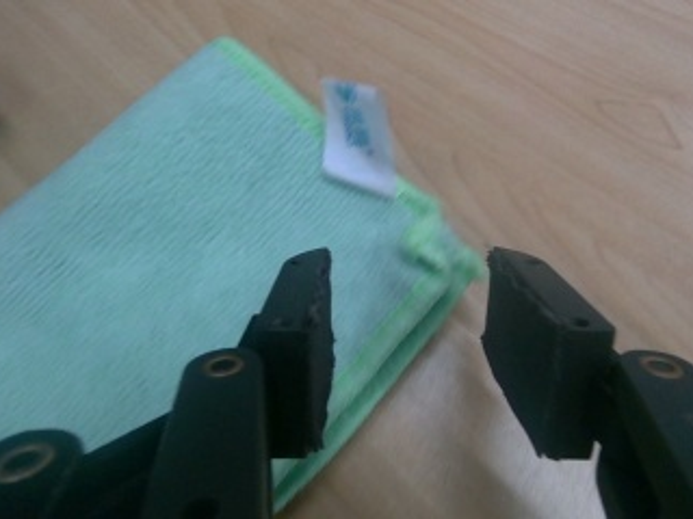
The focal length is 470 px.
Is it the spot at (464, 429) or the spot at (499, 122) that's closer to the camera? The spot at (464, 429) is closer to the camera.
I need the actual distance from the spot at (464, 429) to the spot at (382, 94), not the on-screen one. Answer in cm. Looks like 11.8 centimeters.
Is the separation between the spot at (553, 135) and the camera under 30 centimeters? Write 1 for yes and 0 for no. 1
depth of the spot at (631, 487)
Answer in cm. I'd estimate 6.2 centimeters.
